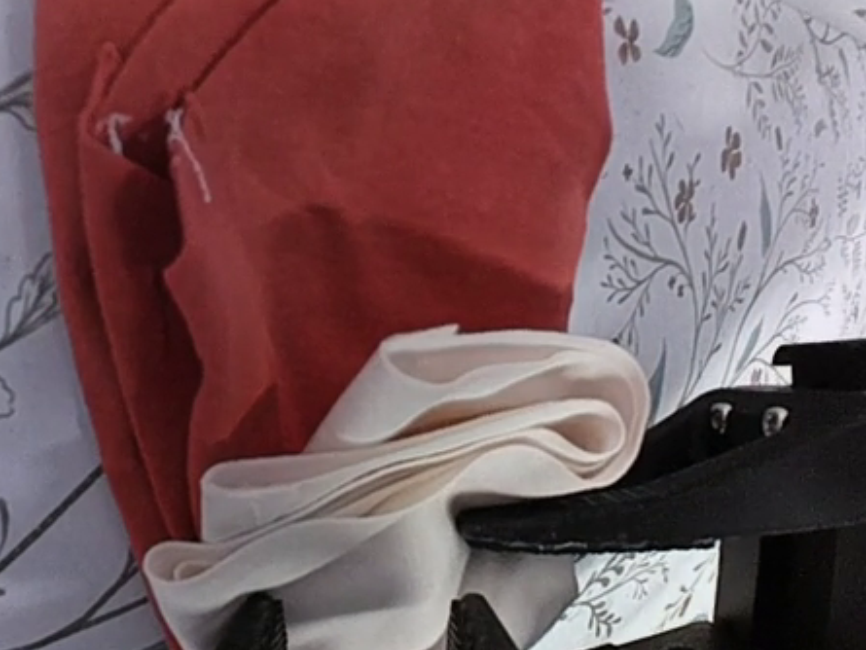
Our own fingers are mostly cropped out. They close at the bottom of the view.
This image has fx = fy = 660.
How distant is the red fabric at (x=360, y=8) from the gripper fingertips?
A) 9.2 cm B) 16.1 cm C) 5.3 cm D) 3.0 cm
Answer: A)
